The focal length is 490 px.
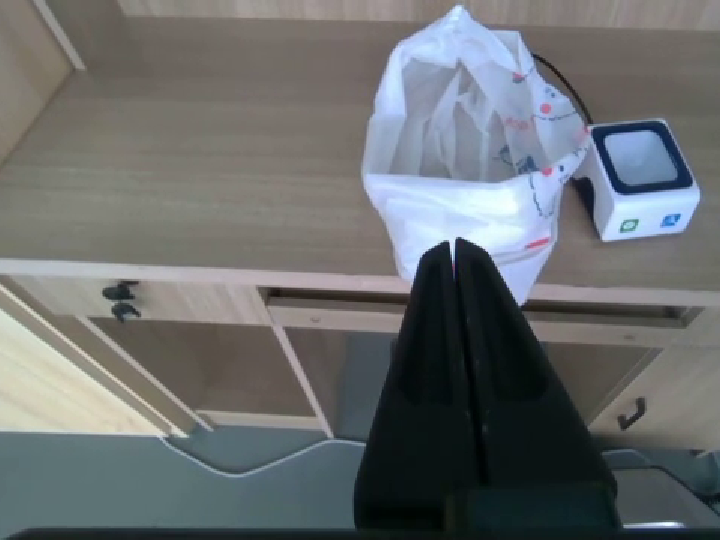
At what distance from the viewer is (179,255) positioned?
45.3 cm

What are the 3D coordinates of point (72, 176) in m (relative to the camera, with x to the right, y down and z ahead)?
(-0.286, -0.094, 0.518)

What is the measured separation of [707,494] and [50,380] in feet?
3.704

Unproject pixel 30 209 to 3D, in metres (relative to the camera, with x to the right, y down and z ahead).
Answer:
(-0.312, -0.058, 0.496)

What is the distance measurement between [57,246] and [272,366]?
0.528 meters

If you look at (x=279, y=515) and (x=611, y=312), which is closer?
(x=611, y=312)

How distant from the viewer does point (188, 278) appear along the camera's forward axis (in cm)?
45.6

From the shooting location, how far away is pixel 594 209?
424mm

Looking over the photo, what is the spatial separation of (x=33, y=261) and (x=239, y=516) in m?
0.616

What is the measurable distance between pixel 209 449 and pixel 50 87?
665 millimetres

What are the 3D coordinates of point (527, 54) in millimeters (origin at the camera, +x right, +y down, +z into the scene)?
(160, -205, 459)

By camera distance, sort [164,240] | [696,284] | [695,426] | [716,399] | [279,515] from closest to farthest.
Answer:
[696,284], [164,240], [716,399], [695,426], [279,515]

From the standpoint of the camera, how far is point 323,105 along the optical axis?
55.8cm

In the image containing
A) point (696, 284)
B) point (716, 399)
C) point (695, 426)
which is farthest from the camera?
point (695, 426)

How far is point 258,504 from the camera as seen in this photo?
2.928ft

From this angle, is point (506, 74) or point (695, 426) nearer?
point (506, 74)

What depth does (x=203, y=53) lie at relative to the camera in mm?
630

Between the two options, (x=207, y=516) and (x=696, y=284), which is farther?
(x=207, y=516)

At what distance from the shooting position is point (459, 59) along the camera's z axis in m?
0.502

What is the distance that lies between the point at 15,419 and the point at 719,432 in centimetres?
114.1

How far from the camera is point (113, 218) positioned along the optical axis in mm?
482

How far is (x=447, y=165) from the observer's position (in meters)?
0.474

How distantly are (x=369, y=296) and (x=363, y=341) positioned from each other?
0.580 meters
